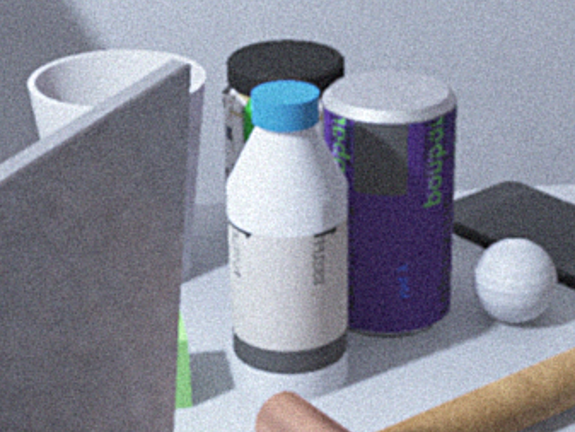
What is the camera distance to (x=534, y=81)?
127.1 centimetres

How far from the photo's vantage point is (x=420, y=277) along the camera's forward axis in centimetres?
76.5

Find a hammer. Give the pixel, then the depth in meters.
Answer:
(524, 398), 0.684 meters

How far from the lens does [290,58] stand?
0.86m

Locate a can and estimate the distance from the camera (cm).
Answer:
[394, 197], 74.3 cm

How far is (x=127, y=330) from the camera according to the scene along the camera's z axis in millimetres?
545

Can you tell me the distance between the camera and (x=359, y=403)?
72.3 centimetres
